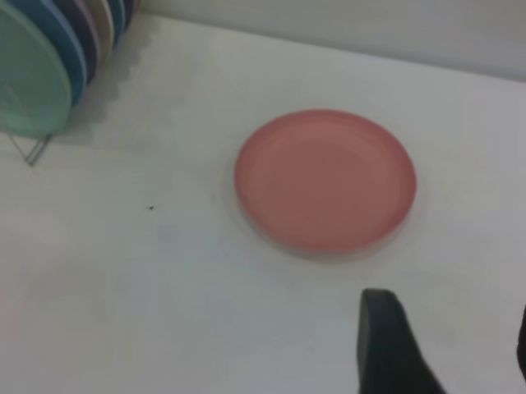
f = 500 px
Turning the image 90 degrees clockwise, in which half would the teal-green plate seen at x=35, y=88 land, top or bottom?
=> top
Which half of the photo should I crop off to keep the teal-green plate seen at x=35, y=88, left or right?
=> right
